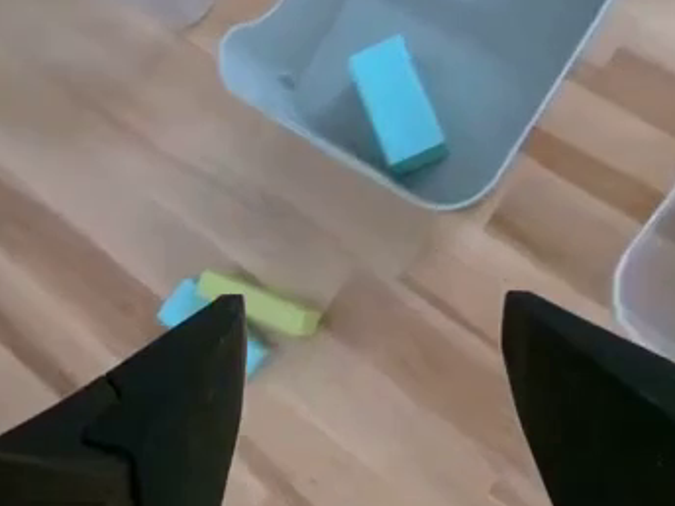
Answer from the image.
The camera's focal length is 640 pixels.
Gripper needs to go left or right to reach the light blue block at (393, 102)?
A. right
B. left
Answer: A
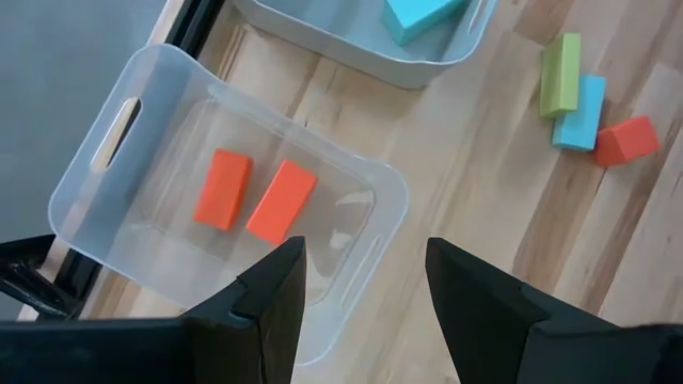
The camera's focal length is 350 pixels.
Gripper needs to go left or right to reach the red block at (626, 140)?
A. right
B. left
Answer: A
